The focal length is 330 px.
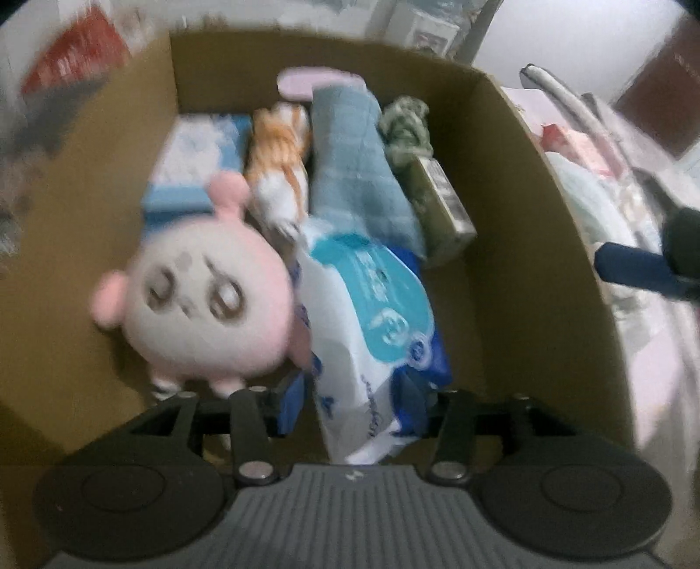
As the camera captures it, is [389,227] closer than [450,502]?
No

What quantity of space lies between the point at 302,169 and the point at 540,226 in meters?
0.17

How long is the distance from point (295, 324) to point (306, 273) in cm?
2.6

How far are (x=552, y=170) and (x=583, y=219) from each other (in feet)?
0.19

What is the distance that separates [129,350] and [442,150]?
12.52 inches

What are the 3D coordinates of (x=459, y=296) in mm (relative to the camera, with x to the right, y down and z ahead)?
(85, -2, 255)

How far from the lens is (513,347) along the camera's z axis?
21.0cm

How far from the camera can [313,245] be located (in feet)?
0.54

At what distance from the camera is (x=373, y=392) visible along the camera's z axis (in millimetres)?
134

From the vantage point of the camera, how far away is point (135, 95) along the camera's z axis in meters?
0.15

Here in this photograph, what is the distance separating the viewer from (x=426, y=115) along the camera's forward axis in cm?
27.4

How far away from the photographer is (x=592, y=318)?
149 millimetres

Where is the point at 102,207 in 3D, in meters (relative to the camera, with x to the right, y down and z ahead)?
(-0.146, -0.053, 0.144)

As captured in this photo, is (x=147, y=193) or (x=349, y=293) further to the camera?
(x=147, y=193)

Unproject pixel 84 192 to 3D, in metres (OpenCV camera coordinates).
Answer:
(-0.142, -0.056, 0.123)

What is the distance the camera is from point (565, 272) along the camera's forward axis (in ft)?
0.55

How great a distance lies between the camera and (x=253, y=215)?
0.709ft

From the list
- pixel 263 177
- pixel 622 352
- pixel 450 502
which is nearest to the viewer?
pixel 450 502

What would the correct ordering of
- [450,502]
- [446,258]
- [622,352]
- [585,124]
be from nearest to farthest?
[450,502] < [622,352] < [446,258] < [585,124]

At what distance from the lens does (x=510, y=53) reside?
1448 millimetres

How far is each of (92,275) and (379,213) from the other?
7.46 inches

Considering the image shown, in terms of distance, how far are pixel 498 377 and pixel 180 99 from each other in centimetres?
35.6

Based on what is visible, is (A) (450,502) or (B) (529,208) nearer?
(A) (450,502)
